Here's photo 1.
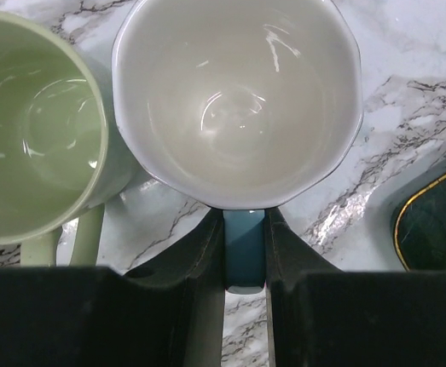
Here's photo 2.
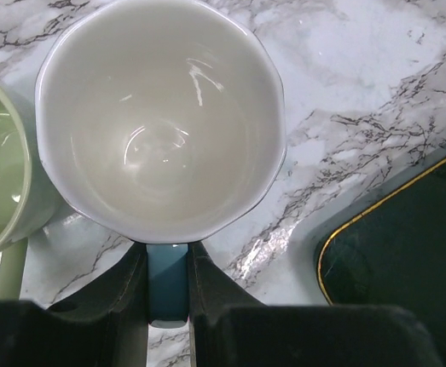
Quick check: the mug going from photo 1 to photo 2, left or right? left
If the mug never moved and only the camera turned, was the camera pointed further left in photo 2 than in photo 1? no
